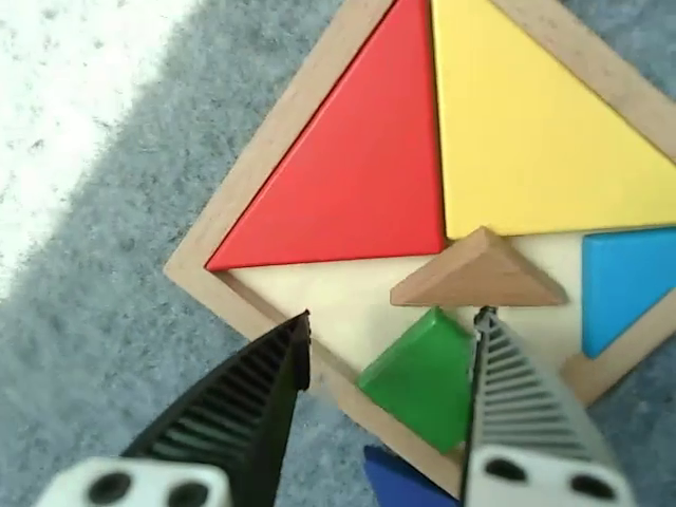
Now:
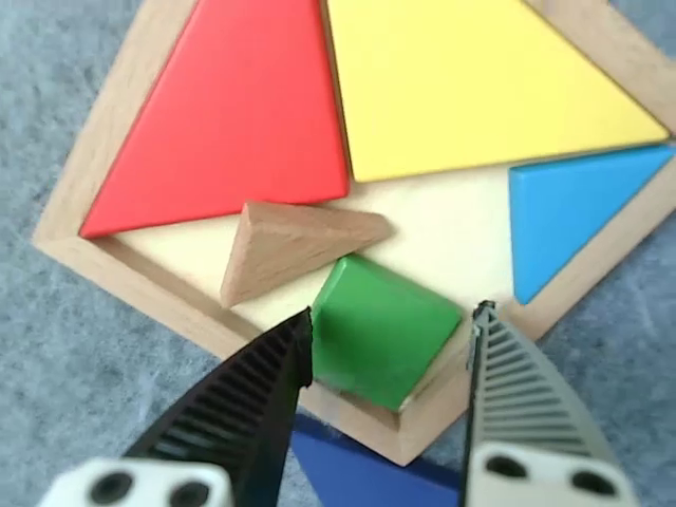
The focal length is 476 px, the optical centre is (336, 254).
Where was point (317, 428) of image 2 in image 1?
[393, 464]
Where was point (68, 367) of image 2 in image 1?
[175, 389]
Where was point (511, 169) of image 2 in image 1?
[585, 237]
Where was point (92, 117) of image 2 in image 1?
[234, 176]
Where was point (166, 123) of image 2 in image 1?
[294, 183]
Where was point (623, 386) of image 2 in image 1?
out of view
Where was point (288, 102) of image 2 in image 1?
[397, 170]
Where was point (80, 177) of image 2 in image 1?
[217, 224]
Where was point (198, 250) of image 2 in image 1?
[302, 290]
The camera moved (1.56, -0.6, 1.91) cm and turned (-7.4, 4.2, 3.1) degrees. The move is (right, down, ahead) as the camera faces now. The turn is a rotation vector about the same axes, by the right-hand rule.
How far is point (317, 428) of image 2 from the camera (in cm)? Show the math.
In image 1: (393, 464)
Lens distortion: small
Without the rotation = (393, 464) rotated by (7.4, -4.2, -3.1) degrees = (365, 391)
Disparity in x = 365 − 317 = 48 px
Pixels from centre = 365 − 336 = 29 px
Depth = (focal length × move right − pixels from centre × move ahead) ÷ disparity = (476 × 1.56 − 29 × 1.91) ÷ 48 = (742.56 − 55.39) ÷ 48 = 687.17 ÷ 48 = 14.3 cm
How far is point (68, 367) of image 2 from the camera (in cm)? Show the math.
In image 1: (175, 389)
Lens distortion: small
Without the rotation = (175, 389) rotated by (7.4, -4.2, -3.1) degrees = (146, 337)
Disparity in x = 146 − 68 = 78 px
Pixels from centre = 146 − 336 = -190 px
Depth = (focal length × move right − pixels from centre × move ahead) ÷ disparity = (476 × 1.56 − (-190) × 1.91) ÷ 78 = (742.56 − (-362.9)) ÷ 78 = 1105.46 ÷ 78 = 14.2 cm
